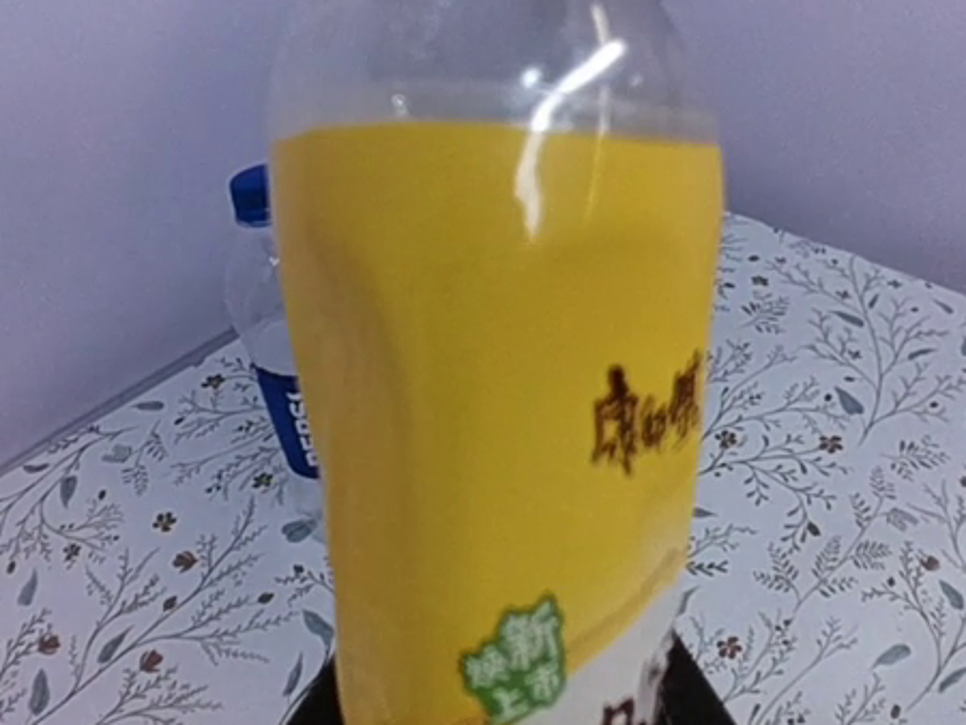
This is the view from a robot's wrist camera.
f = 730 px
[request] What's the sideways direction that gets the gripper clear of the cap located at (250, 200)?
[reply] Right.
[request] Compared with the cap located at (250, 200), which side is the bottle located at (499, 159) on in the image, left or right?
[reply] Right.
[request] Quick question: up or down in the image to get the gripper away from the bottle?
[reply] Down.
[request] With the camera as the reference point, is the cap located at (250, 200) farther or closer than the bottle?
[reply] Farther.
